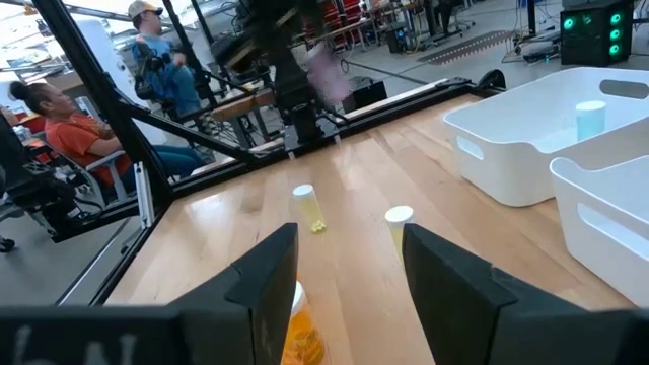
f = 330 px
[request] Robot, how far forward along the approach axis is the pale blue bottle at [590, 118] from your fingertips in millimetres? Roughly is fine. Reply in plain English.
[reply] For the fingertips to be even with the pale blue bottle at [590, 118], the arm must advance 248 mm.
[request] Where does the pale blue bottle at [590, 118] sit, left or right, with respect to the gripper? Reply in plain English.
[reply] The pale blue bottle at [590, 118] lies to the gripper's right.
